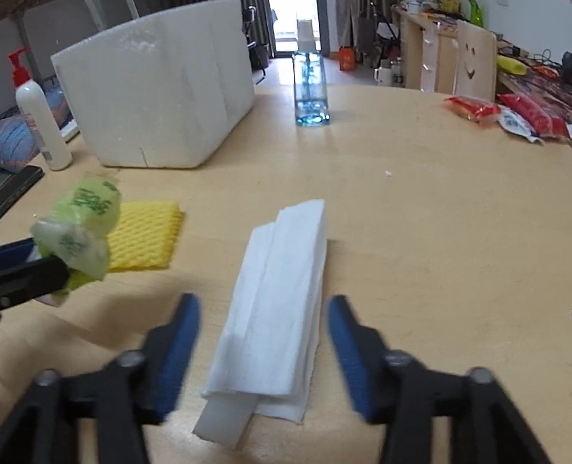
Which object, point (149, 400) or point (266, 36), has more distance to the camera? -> point (266, 36)
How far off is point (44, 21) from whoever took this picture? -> around 1468 mm
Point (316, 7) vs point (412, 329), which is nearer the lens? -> point (412, 329)
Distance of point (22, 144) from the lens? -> around 913 mm
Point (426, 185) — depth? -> around 246 mm
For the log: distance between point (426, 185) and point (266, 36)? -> around 3639 mm
